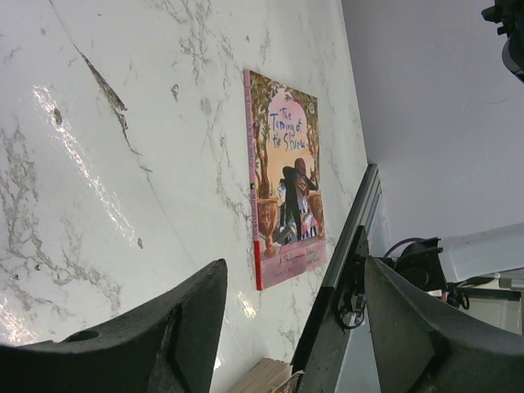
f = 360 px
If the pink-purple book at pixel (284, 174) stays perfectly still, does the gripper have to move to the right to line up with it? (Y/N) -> N
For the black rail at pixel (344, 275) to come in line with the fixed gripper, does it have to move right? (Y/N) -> N
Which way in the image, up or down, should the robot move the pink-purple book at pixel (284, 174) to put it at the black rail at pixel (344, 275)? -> down
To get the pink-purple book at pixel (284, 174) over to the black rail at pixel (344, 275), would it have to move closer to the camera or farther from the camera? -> farther
